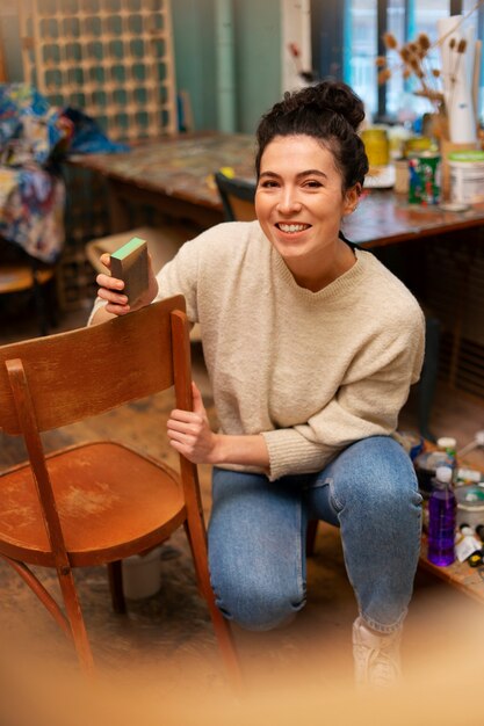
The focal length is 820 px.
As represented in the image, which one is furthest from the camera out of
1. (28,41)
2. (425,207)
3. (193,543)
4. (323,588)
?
(28,41)

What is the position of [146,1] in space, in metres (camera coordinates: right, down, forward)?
(-0.40, -1.51, 3.42)

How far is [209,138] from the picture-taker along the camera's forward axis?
3.50 meters

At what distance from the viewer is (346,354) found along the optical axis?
1.30 m

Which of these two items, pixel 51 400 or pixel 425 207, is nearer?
pixel 51 400

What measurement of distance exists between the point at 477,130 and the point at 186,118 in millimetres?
1775

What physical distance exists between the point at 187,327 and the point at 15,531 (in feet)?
1.41

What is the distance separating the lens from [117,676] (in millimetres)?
250

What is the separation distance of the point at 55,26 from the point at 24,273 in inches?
43.9

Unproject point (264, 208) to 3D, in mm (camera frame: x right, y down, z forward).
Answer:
(33, -229, 1215)

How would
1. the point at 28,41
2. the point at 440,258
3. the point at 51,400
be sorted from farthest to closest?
1. the point at 28,41
2. the point at 440,258
3. the point at 51,400

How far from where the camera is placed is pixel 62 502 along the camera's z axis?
137cm

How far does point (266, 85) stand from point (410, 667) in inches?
138

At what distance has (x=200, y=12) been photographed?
12.1 feet

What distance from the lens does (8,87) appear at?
3199 millimetres

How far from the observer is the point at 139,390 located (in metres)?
1.19

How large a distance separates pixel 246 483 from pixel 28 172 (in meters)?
2.00

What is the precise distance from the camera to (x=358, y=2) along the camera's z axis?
3197mm

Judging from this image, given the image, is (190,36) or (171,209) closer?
(171,209)

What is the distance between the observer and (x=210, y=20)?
367 centimetres

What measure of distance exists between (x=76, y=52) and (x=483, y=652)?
3660mm

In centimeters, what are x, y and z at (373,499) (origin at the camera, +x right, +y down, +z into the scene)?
(20, 20, 122)

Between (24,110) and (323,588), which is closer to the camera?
(323,588)
